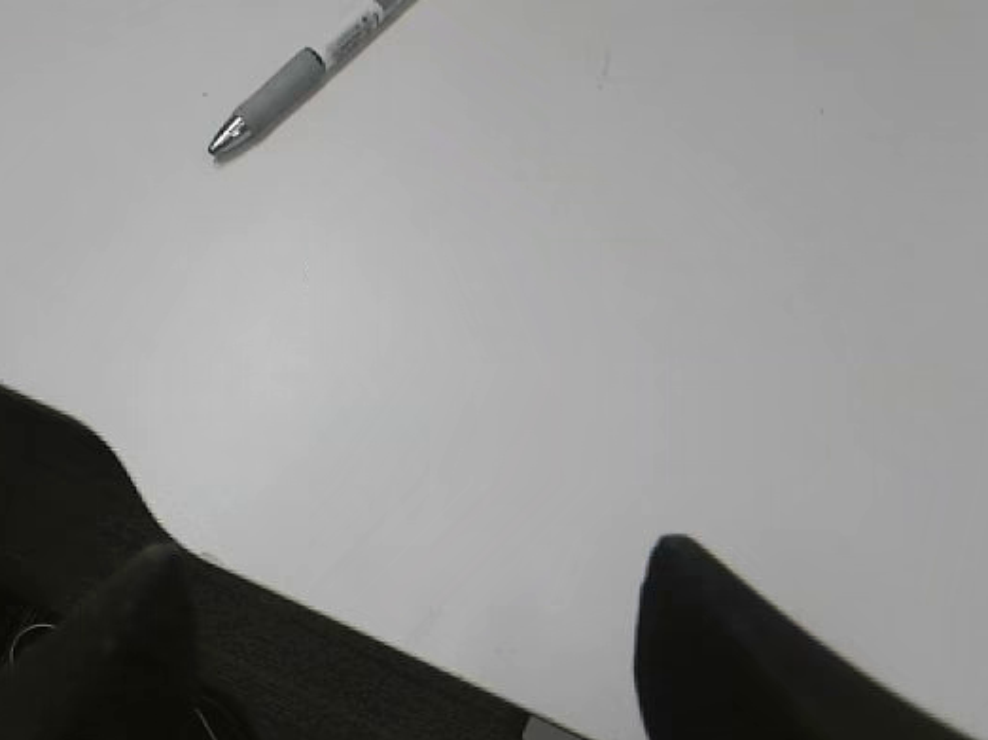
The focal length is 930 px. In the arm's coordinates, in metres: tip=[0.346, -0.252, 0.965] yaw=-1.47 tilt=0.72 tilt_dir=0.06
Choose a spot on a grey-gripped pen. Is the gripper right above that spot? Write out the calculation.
Grey-gripped pen: pixel (290, 84)
Where the gripper would land: (398, 665)
Error right in the picture ≈ -0.039 m
Error up in the picture ≈ 0.205 m
Picture right, in the arm's axes = (cos(yaw), sin(yaw)) = (cos(-1.47), sin(-1.47)) = (0.101, -0.995)
Picture up, in the arm's axes = (-sin(yaw), cos(yaw)) = (0.995, 0.101)
Move = error right × picture right + error up × picture up = -0.039 × (0.101, -0.995) + 0.205 × (0.995, 0.101) = (0.200, 0.060) m
Goal = tip + move = (0.346, -0.252) + (0.200, 0.060) = (0.546, -0.192) m
Distance to move = √(0.200² + 0.060²) = 0.209 m
Lined up (within 0.02 m)? 0.209 ≥ 0.02, so no
